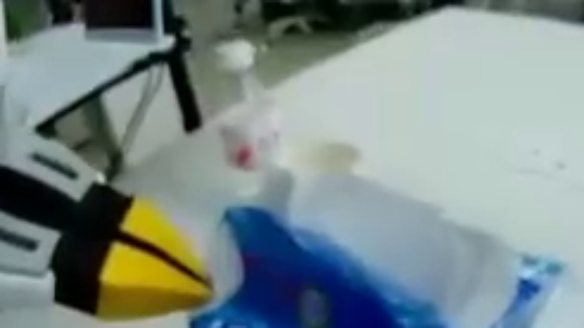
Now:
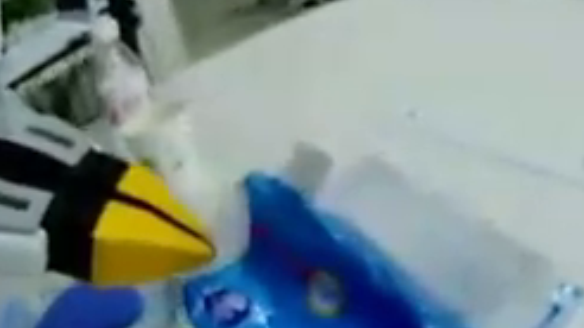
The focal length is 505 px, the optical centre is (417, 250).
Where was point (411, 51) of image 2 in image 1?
[515, 94]
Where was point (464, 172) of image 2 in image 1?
out of view
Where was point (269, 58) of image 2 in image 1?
[355, 93]
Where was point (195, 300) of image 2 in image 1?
moved
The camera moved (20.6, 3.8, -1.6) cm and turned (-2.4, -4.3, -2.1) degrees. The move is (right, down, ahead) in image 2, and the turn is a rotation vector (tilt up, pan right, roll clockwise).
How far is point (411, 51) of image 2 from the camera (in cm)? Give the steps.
In image 1: (515, 94)
Lens distortion: too large to triangulate
Depth by eye ~ 67.4 cm
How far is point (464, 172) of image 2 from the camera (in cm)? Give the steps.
In image 1: out of view, so can't triangulate
Depth by eye ~ 42.9 cm
